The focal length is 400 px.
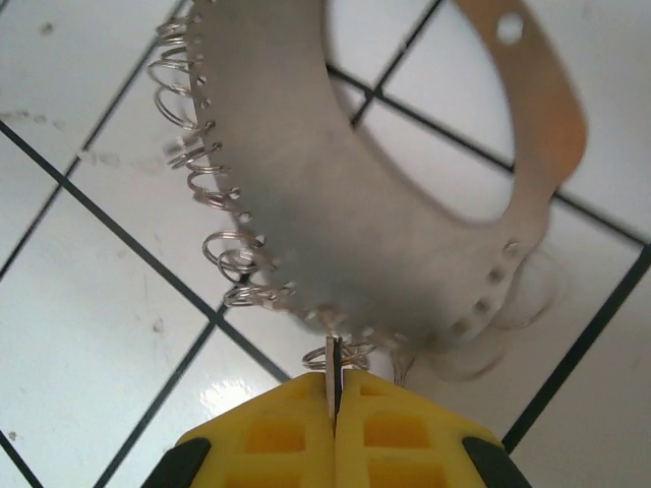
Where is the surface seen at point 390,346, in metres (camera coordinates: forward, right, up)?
(0.128, 0.021, -0.031)

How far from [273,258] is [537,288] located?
0.09 meters

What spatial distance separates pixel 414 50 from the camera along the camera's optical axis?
0.466 feet

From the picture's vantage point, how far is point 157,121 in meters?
0.17

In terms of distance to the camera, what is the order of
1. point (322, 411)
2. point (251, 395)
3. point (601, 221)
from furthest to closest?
point (251, 395), point (601, 221), point (322, 411)

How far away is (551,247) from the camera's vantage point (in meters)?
0.12

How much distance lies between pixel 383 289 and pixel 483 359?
37mm

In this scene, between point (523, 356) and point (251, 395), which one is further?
point (251, 395)

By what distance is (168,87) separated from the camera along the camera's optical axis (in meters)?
0.17

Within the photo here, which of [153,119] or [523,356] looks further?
[153,119]

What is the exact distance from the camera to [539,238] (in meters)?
0.12

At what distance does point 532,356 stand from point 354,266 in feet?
0.20

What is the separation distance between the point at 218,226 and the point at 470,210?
9.1 centimetres

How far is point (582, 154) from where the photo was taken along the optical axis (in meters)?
0.12

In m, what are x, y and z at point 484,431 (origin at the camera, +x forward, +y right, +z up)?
(0.065, 0.026, -0.030)

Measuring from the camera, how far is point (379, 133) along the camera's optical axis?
0.464 ft

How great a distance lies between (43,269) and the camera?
174 mm
